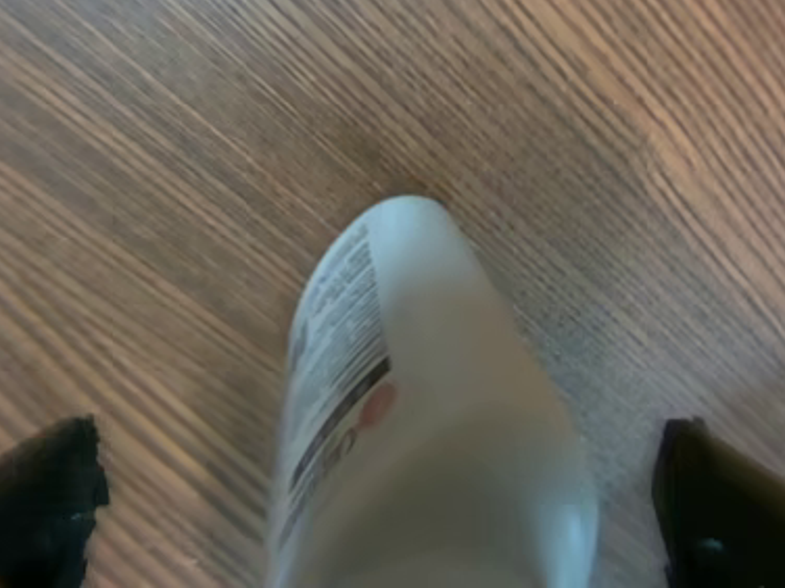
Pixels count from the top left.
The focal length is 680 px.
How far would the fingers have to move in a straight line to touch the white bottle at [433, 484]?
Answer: 28mm, roughly.
